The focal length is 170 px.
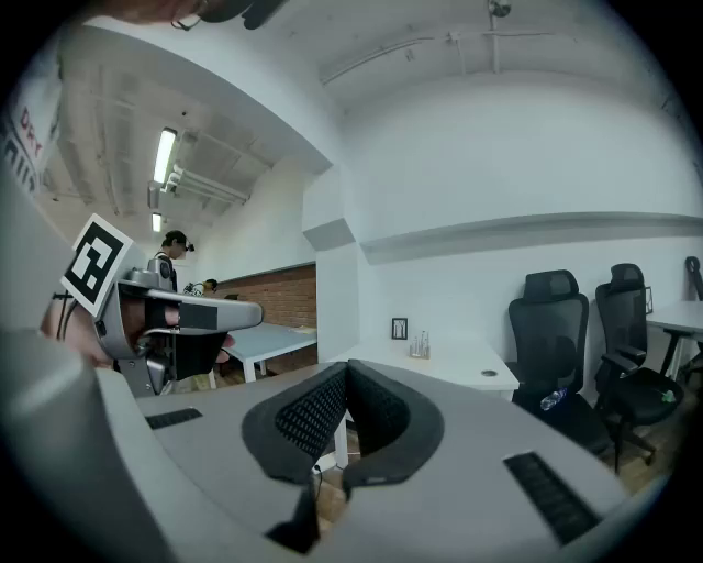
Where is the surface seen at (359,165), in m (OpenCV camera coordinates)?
(0.087, -1.011, 1.298)

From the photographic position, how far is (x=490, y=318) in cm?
86.6

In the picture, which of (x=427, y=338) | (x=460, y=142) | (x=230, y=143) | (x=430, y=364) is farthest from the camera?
(x=230, y=143)

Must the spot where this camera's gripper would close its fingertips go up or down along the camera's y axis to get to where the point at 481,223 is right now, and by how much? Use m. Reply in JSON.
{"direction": "up", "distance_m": 0.405}

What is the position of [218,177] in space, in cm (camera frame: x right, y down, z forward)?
(-237.0, -184.6, 224.6)

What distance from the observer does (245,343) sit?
108.4 centimetres

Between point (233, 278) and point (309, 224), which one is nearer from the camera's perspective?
point (309, 224)

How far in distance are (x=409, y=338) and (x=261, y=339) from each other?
1.16 meters

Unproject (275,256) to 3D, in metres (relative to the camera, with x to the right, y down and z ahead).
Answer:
(-0.877, -0.276, 1.850)

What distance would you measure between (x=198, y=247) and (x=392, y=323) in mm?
6265

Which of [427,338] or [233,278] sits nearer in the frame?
[427,338]

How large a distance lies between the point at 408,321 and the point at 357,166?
1360 millimetres

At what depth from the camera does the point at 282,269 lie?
188.1 centimetres

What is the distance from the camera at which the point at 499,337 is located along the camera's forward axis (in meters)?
0.82

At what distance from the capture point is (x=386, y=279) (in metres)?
1.27

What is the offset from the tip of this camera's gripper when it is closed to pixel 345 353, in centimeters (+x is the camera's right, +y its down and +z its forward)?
(-1.7, 35.0, 76.5)

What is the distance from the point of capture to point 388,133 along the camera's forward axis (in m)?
1.18

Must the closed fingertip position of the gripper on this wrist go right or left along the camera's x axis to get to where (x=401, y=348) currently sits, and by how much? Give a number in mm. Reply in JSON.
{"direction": "right", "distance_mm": 315}

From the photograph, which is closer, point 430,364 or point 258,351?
point 430,364

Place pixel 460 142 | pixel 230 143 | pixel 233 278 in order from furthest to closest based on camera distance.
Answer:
pixel 233 278 → pixel 230 143 → pixel 460 142

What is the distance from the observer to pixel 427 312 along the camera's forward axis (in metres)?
1.08

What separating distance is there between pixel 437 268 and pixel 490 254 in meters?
0.37

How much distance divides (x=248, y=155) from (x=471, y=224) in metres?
2.95

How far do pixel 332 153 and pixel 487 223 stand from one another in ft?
4.26

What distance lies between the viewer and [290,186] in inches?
74.36

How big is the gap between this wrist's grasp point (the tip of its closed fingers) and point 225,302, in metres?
0.11

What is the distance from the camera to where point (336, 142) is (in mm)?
1296
